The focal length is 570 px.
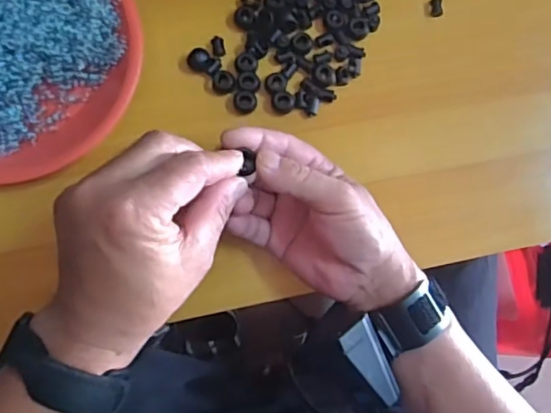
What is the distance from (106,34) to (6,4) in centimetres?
6.4

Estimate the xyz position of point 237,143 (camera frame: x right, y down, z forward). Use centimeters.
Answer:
(-2.2, -4.0, 36.6)

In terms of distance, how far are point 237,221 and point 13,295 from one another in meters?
0.188

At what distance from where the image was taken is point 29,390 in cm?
31.0

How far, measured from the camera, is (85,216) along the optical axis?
29.9 centimetres

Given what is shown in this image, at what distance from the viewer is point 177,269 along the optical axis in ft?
1.026

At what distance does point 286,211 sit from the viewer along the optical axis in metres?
0.406

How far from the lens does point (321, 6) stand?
449mm

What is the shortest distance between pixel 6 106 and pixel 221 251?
0.185 meters

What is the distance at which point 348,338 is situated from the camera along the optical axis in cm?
35.2

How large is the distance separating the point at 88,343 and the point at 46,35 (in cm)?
23.3

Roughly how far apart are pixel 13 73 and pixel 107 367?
0.766 feet

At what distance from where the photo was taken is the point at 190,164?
0.311 metres

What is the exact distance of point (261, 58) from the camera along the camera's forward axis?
17.64 inches

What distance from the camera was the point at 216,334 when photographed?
887mm

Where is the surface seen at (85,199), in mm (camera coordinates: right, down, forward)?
(-93, -3, 298)

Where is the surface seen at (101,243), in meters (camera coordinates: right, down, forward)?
(-0.085, 0.019, 0.295)
